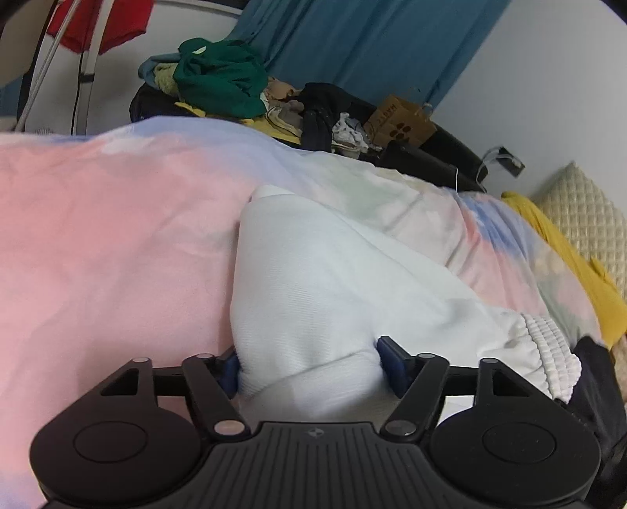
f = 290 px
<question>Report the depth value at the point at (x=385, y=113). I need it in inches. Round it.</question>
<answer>about 58 in</answer>
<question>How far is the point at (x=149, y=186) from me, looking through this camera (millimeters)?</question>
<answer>about 240 mm</answer>
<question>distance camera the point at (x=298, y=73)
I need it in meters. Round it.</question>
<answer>about 1.30 m</answer>
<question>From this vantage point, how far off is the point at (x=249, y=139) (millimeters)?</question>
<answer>about 340 mm</answer>
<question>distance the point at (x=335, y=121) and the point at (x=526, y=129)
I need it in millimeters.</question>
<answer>about 1109 mm</answer>
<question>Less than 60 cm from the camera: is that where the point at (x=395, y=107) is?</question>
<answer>no</answer>
